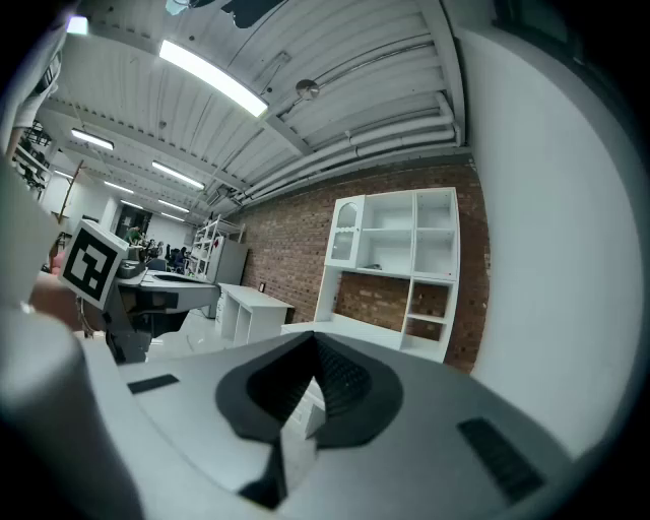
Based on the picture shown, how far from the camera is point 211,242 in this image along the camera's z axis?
2631mm

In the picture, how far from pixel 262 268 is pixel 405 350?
2259mm

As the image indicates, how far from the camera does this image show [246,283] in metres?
2.678

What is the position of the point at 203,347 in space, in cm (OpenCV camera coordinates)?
(-141.0, 108.5, 145.8)

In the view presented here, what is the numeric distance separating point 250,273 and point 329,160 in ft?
7.348

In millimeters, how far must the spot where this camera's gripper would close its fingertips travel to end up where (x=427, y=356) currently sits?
1117

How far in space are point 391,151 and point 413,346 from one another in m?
1.829

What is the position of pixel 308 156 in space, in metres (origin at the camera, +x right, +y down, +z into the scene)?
(-0.133, -1.250, 1.670)

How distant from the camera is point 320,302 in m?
1.330

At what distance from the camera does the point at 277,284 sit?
2.156 metres

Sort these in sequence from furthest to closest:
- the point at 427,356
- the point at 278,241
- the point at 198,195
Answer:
the point at 198,195
the point at 278,241
the point at 427,356

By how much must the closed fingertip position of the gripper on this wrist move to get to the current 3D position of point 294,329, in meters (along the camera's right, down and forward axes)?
(-0.166, 0.433, 0.890)

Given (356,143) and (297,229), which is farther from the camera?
(297,229)

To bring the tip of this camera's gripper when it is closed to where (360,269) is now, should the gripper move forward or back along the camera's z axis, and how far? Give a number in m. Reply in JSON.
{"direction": "forward", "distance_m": 1.056}

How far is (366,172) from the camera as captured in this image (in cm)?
169.8

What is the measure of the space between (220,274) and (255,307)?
145.0 cm

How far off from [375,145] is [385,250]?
1.096 m

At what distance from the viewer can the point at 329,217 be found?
6.121 ft

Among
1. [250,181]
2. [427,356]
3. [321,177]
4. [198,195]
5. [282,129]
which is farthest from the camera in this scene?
[198,195]

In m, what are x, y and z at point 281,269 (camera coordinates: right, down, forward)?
(-0.540, 0.152, 2.175)

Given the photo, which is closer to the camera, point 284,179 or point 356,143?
point 356,143

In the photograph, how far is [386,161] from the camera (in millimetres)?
1550

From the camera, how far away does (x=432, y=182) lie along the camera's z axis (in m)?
1.207

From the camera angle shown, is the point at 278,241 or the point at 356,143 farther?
the point at 278,241

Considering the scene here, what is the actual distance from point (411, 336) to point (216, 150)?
3.664m

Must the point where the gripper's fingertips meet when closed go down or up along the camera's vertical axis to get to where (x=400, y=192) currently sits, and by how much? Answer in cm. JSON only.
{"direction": "up", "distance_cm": 58.4}

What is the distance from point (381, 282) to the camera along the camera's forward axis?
4.368ft
